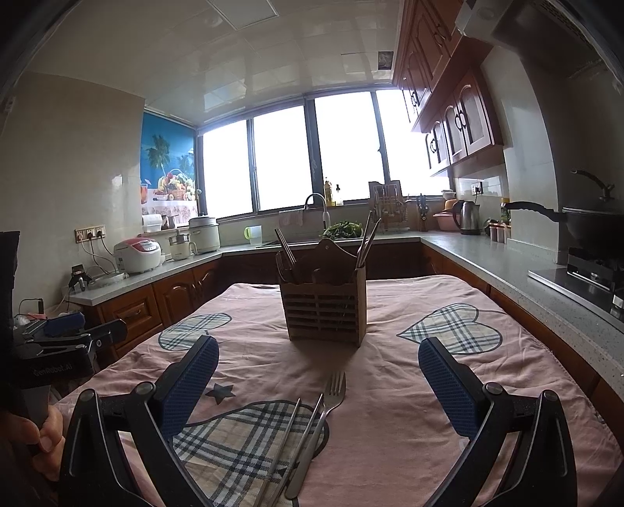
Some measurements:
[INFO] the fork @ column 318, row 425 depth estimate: 23 cm
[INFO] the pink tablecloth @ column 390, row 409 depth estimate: 24 cm
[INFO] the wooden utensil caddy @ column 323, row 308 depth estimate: 41 cm
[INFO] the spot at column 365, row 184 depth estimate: 213 cm
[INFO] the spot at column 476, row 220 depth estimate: 131 cm
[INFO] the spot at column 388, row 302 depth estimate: 58 cm
